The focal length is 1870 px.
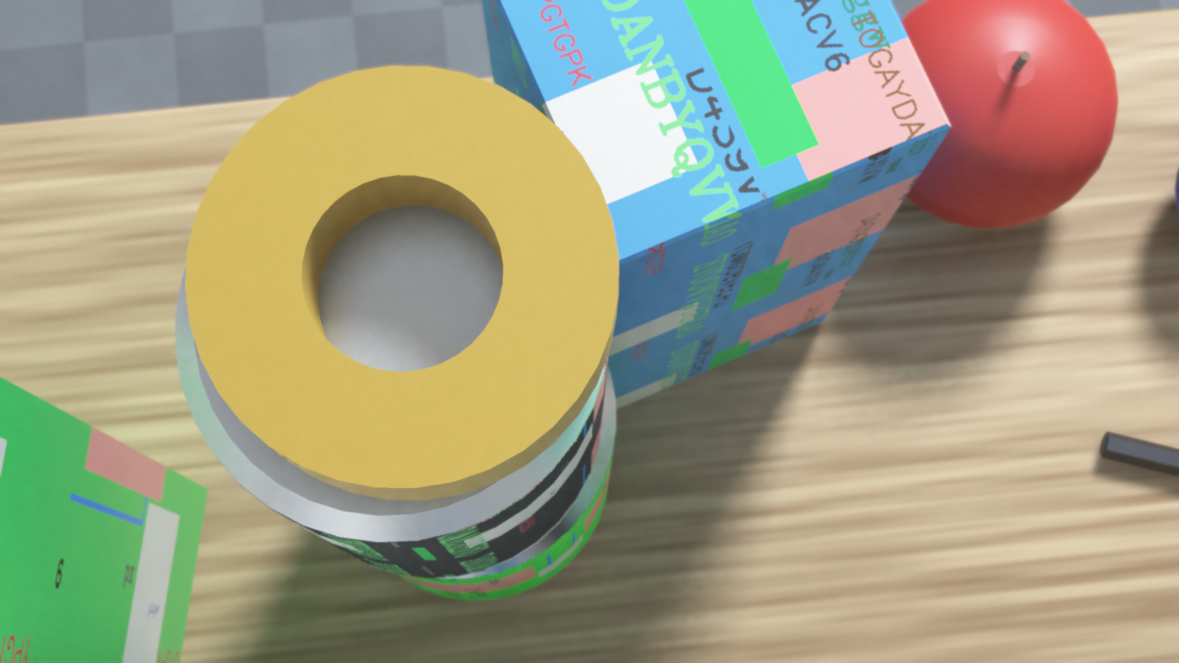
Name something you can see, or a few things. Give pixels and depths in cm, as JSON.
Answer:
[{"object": "box", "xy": [726, 156], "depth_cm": 35.0}]

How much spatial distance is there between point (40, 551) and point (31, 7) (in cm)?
88.4

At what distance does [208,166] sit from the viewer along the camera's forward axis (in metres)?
0.547

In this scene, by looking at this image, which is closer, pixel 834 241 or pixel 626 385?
pixel 834 241

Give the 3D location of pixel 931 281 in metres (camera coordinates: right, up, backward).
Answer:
(0.099, 0.015, -0.542)

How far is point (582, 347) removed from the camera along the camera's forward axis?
295 mm

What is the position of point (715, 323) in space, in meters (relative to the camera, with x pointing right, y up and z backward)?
(0.031, 0.002, -0.460)

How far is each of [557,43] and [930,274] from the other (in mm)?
219

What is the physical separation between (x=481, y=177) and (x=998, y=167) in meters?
0.230

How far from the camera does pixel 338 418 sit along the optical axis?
29.2cm

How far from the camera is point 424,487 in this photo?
0.292 meters

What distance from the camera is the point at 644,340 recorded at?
0.440 meters

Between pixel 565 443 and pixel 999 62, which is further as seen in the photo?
pixel 999 62

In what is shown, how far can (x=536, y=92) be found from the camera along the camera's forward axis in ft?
1.158

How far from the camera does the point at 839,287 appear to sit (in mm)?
488

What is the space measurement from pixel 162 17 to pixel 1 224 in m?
0.673

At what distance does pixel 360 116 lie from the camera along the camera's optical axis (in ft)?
0.990
